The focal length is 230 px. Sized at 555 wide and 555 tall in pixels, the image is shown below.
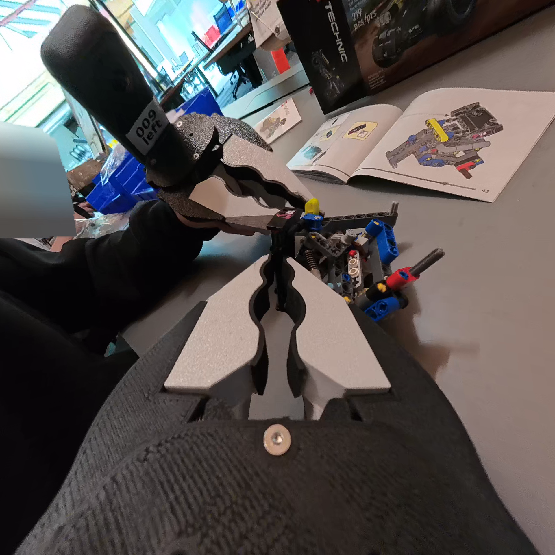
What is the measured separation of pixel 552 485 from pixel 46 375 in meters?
0.348

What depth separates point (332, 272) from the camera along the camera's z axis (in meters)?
0.141

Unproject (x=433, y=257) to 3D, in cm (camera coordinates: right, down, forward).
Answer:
(7.4, -0.9, 11.1)

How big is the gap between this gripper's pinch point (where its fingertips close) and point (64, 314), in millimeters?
326

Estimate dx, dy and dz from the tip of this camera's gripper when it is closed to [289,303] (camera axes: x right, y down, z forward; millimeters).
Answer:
(5, 26, -44)

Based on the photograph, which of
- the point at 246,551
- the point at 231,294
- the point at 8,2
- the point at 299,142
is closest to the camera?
the point at 246,551

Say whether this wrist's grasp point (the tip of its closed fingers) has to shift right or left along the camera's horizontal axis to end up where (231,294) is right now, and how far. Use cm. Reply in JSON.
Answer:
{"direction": "left", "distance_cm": 2.0}

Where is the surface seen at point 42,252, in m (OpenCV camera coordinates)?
(-0.332, -0.035, 0.329)

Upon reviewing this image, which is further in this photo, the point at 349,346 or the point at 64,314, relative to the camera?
the point at 64,314

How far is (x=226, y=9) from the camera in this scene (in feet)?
13.579

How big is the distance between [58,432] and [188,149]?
0.262 meters

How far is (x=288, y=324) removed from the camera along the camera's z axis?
0.204 m

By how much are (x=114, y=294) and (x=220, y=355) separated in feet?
1.062

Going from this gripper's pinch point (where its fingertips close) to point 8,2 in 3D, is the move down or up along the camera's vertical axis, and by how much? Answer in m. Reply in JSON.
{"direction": "up", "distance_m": 4.398}

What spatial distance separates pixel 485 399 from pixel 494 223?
4.40 inches

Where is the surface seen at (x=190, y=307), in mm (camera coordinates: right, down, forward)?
(-113, 39, 300)

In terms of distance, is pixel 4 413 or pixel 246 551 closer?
pixel 246 551

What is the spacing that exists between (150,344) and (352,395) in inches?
12.11

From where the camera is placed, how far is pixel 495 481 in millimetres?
101

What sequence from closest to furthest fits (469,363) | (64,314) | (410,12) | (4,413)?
(469,363) < (4,413) < (410,12) < (64,314)

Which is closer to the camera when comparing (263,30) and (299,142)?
(299,142)

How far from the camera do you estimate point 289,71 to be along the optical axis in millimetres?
611

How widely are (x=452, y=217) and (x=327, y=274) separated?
11.0 centimetres

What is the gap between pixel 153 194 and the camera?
558 mm

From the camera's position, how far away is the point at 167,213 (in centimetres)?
28.0

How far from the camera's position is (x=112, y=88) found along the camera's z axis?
14.7cm

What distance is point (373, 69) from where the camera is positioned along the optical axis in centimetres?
29.7
